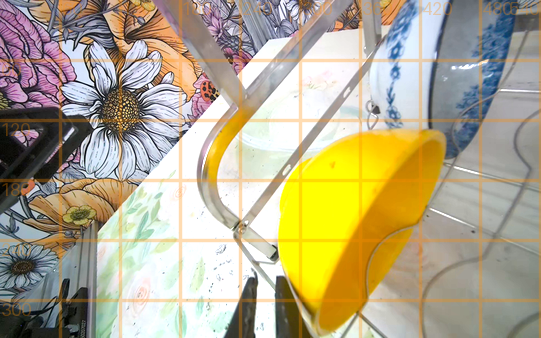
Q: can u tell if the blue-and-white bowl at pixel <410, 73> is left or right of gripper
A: right
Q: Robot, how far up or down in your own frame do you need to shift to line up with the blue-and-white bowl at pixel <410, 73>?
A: up: 8.9 cm
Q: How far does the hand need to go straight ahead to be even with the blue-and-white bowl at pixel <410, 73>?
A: 4.6 cm
